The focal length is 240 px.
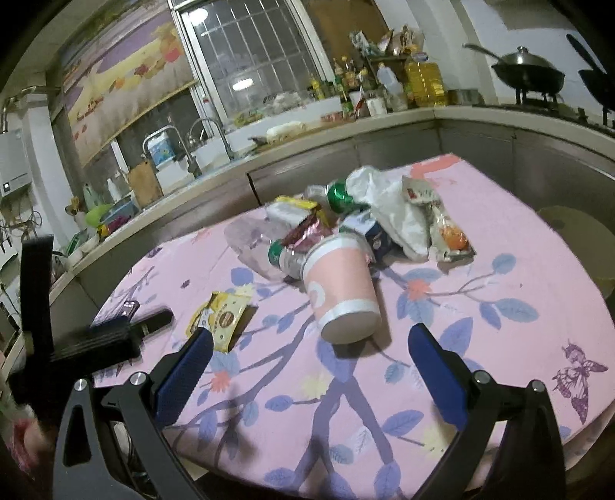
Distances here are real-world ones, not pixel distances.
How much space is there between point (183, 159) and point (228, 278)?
1.112 m

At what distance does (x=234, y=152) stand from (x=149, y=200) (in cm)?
61.0

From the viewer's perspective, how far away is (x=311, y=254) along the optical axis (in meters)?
0.229

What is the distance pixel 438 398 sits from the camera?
0.074 metres

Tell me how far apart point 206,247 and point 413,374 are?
51.6 cm

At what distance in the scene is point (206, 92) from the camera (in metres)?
1.001

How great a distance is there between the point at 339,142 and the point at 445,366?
79.6 cm

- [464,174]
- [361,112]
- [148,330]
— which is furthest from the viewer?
[361,112]

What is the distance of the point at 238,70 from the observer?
3.468ft

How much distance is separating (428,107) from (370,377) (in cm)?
100.4

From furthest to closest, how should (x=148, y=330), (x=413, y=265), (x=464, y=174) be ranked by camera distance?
(x=464, y=174), (x=413, y=265), (x=148, y=330)

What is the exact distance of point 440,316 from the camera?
0.188 meters

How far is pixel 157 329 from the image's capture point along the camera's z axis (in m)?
0.149

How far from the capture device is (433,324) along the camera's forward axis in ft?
0.605

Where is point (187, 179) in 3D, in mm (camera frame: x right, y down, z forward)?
(-667, -457, 1111)

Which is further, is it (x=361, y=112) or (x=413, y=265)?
(x=361, y=112)

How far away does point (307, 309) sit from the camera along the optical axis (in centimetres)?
25.8

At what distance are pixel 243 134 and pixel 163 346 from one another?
113.8 cm

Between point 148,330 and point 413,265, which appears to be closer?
point 148,330

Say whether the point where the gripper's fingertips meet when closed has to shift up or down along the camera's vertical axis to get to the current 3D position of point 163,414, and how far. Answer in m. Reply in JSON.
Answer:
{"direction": "down", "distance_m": 0.019}

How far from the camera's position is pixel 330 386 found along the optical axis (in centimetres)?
17.9

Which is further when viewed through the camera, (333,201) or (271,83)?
(271,83)

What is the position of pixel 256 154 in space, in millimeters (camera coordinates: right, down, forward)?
(-182, -380, 747)

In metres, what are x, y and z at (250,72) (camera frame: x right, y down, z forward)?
(-0.364, -1.190, 1.081)

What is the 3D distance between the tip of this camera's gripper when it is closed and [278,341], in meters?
0.122

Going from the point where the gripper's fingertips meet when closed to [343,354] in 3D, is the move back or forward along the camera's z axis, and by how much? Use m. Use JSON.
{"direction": "forward", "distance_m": 0.070}

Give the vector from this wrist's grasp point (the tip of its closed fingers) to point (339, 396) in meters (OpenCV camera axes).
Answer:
(0.024, 0.072, 0.040)
